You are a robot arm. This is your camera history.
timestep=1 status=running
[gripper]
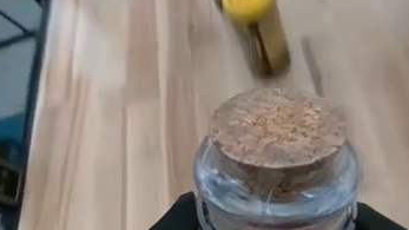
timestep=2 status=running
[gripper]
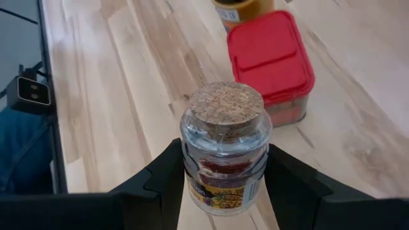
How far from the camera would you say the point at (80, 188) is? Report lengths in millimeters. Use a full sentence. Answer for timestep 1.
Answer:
The photo places the point at (80, 188) at a depth of 447 mm.
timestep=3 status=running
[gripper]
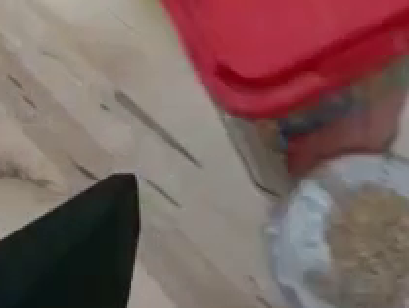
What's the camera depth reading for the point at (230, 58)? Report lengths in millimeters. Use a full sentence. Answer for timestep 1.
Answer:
The photo places the point at (230, 58) at a depth of 468 mm.
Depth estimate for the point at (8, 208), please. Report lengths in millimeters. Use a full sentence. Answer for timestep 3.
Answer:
The point at (8, 208) appears at a camera distance of 196 mm.
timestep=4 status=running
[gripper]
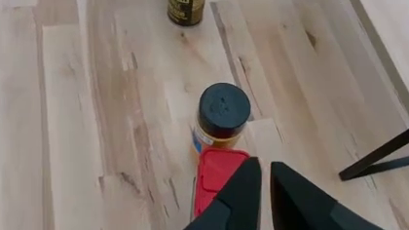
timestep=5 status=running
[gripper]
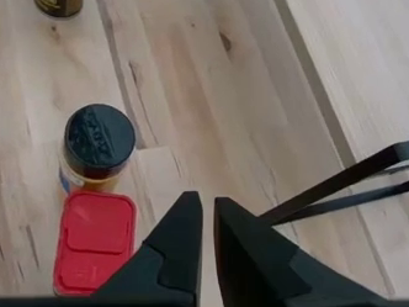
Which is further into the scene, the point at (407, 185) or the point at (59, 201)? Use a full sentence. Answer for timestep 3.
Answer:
Measured from the camera, the farther of the point at (407, 185) and the point at (59, 201) is the point at (59, 201).
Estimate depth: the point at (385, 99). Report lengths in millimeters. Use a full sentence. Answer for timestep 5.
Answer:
From where the picture was taken, the point at (385, 99) is about 295 mm away.
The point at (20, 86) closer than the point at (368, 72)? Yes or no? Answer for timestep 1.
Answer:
No.
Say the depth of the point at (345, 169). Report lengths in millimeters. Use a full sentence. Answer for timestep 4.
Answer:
The point at (345, 169) appears at a camera distance of 352 mm.
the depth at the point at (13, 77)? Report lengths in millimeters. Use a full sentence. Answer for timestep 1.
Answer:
The photo places the point at (13, 77) at a depth of 1889 mm.
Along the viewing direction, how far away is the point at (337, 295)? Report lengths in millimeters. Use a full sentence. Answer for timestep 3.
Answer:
The z-distance from the camera to the point at (337, 295) is 119 mm.
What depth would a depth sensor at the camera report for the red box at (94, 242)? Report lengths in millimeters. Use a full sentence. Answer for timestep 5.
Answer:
The red box at (94, 242) appears at a camera distance of 250 mm.
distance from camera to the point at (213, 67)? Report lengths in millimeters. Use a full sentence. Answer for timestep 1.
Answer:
The z-distance from the camera to the point at (213, 67) is 470 mm.
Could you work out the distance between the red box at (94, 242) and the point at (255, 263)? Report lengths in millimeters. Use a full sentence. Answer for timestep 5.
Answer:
Going straight from the red box at (94, 242) to the point at (255, 263) covers 199 mm.
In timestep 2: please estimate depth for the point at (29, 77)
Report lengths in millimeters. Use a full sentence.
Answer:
The range from the camera to the point at (29, 77) is 328 mm.
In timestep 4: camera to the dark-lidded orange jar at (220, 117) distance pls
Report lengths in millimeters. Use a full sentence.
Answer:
From where the picture was taken, the dark-lidded orange jar at (220, 117) is about 264 mm away.
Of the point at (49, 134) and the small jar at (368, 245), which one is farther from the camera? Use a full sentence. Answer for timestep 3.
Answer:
Measured from the camera, the farther of the small jar at (368, 245) and the point at (49, 134) is the point at (49, 134).
